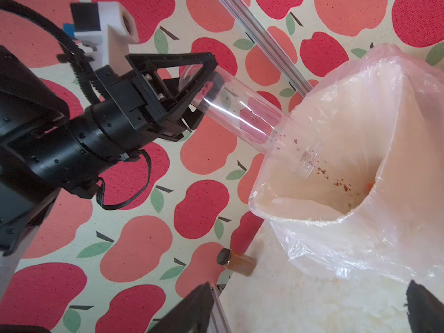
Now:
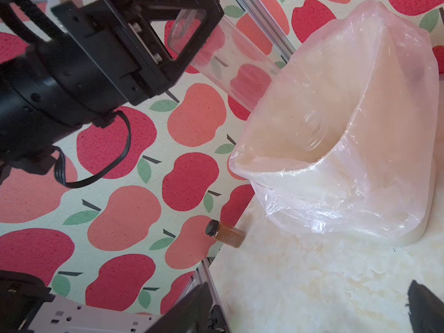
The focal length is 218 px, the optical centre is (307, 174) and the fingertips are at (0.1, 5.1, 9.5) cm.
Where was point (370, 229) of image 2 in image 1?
[397, 275]
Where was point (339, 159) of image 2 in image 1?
[367, 212]
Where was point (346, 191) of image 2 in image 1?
[374, 241]
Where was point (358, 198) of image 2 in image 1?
[387, 248]
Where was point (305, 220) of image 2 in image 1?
[329, 264]
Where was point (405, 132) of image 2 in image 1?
[430, 178]
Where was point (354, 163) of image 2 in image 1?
[384, 215]
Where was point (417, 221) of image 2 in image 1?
out of view
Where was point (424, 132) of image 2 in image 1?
out of view
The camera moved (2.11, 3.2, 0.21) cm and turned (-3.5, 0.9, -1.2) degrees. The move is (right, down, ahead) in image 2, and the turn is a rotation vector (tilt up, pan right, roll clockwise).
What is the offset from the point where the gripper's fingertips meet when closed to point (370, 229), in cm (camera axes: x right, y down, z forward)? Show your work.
In image 1: (397, 275)
Lens distortion: small
Corrected for the turn = (397, 275) rotated by (3.5, -0.9, 1.2) degrees = (389, 260)
Parallax in y = 260 − 229 = 31 px
Pixels from centre = 260 − 174 = 86 px
Depth = (focal length × move down − pixels from centre × move ahead) ÷ parallax = (218 × 3.2 − 86 × 0.21) ÷ 31 = (697.6 − 18.06) ÷ 31 = 679.54 ÷ 31 = 21.9 cm
Right of the camera ≈ 6.3 cm
Down from the camera ≈ 5.2 cm
Offset = (right, down, depth) − fingertips = (6.3, 5.2, 21.9) − (0.1, 5.1, 9.5) = (6.2, 0.1, 12.4) cm
Between the fingers? no
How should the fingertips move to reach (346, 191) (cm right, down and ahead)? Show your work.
In image 1: (374, 241)
Lens distortion: small, but non-square pixels can throw off triangulation
Depth ≈ 20.0 cm
Right of the camera = (x − centre x) × depth ÷ focal length = (346 − 307) × 20.0 ÷ 218 = 3.6 cm
Down from the camera = (y − centre y) × depth ÷ focal length = (191 − 174) × 20.0 ÷ 218 = 1.6 cm
Offset = (right, down, depth) − fingertips = (3.6, 1.6, 20.0) − (0.1, 5.1, 9.5) = (3.5, -3.5, 10.5) cm
Between the fingers? no
